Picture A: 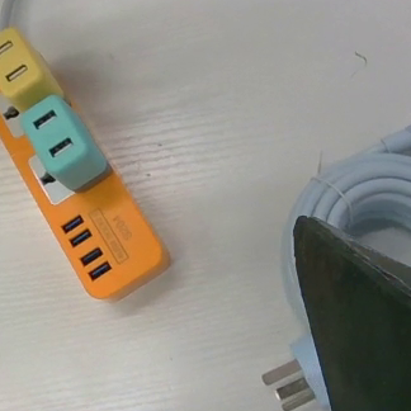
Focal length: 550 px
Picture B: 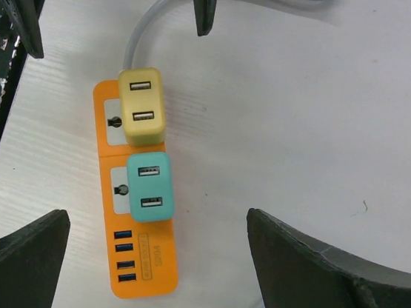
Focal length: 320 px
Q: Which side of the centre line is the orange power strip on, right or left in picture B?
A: left
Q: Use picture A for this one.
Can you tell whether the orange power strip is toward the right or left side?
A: left
